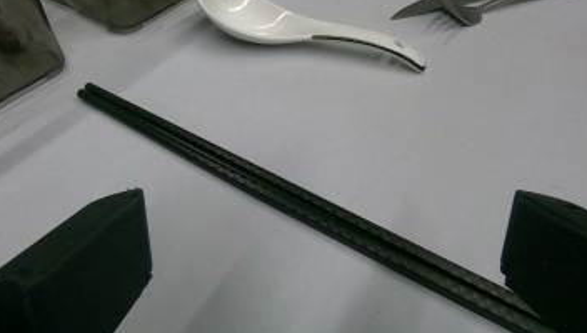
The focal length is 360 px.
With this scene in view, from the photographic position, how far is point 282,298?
12.5cm

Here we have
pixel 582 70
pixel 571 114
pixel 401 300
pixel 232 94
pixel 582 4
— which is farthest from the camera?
pixel 582 4

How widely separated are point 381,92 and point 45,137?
16.2 cm

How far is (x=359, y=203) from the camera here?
0.153 meters

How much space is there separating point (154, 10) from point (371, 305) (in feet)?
0.638

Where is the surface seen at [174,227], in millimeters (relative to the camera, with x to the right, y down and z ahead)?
(-45, 23, 136)

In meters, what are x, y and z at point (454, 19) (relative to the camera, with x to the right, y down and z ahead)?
(0.113, -0.104, 0.257)

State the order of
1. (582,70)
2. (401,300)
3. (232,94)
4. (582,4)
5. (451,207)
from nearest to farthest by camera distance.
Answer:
(401,300) < (451,207) < (232,94) < (582,70) < (582,4)

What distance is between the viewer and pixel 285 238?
13.9 cm

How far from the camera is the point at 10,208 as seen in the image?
0.133 meters

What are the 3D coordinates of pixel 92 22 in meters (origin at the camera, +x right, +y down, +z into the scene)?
(-0.114, -0.082, 0.206)

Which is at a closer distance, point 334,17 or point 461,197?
point 461,197

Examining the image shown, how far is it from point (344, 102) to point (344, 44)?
52 mm

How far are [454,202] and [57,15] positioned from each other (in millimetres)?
233

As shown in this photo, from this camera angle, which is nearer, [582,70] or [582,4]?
[582,70]

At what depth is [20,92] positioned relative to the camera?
16.6cm

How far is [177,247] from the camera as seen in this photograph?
0.132 meters

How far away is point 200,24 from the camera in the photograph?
0.712ft

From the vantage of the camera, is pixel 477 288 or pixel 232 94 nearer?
pixel 477 288

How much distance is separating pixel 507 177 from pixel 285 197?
108 mm

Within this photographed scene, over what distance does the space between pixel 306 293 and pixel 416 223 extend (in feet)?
0.185

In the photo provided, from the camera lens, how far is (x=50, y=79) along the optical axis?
175mm

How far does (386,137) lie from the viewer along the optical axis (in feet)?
0.586
